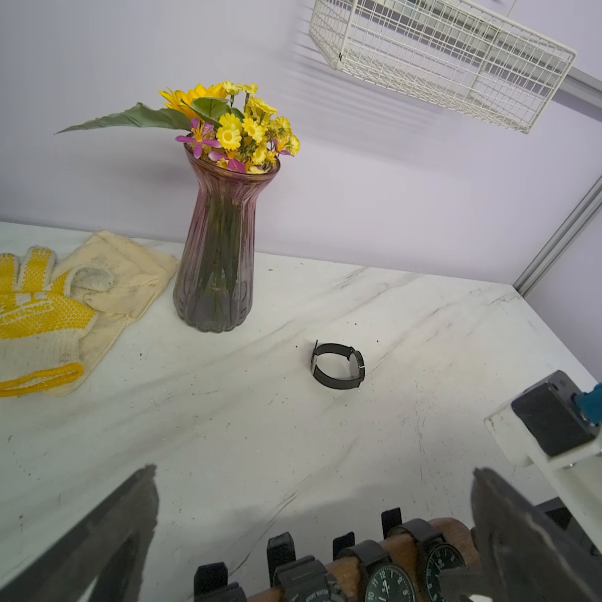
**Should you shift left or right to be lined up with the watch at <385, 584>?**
right

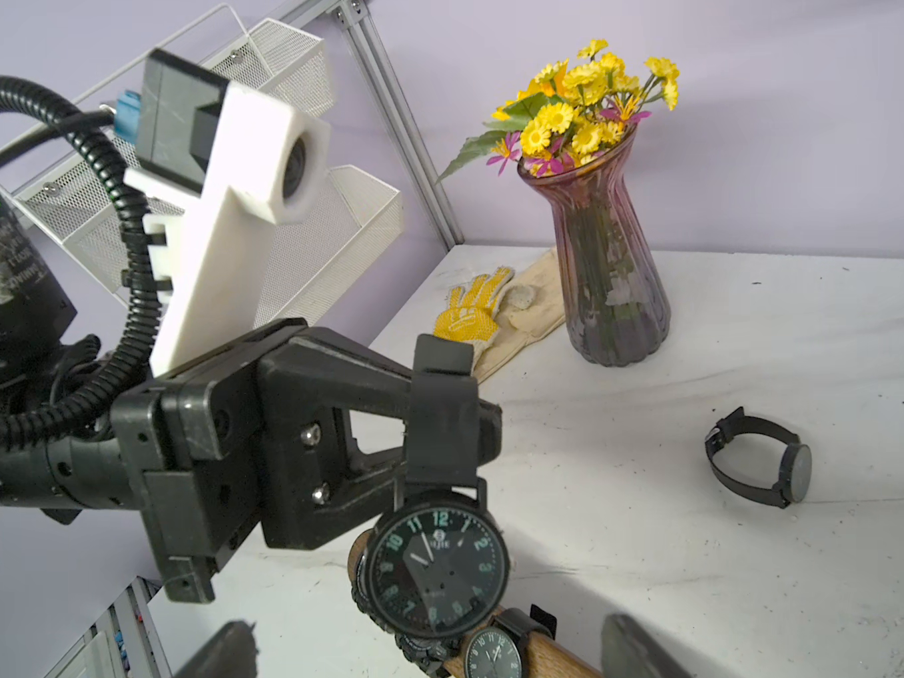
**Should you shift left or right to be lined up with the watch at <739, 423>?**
right

